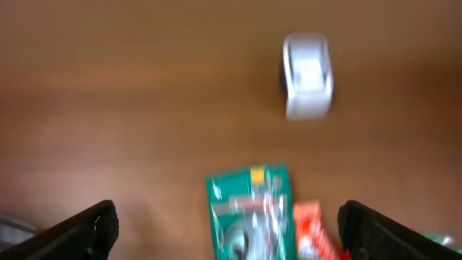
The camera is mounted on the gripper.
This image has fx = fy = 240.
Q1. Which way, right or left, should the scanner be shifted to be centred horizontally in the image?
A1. left

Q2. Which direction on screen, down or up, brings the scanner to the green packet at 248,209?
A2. down

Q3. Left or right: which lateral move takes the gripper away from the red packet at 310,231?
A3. left

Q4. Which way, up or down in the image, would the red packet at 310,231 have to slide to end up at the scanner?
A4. up

